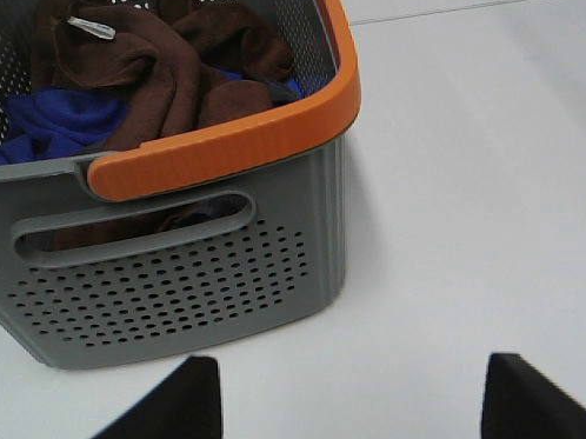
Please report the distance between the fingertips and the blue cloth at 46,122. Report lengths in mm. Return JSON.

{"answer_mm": 422}

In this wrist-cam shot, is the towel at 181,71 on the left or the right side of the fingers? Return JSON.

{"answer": "left"}

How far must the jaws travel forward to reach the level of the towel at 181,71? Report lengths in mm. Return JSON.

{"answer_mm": 366}

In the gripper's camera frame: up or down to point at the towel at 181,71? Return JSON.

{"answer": "up"}

